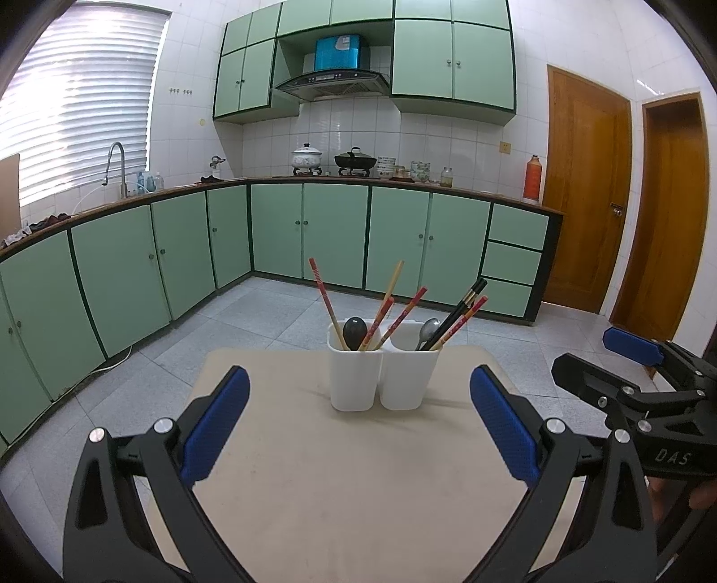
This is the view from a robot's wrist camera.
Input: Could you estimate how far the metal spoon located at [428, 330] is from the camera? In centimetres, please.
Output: 38.8 cm
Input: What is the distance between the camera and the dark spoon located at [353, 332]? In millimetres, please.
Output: 387 mm
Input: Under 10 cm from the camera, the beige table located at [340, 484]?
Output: no
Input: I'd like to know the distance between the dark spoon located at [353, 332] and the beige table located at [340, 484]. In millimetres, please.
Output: 209 mm
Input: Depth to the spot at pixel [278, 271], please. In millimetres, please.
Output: 2069 mm
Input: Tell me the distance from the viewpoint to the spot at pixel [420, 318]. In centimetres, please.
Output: 167.8 cm
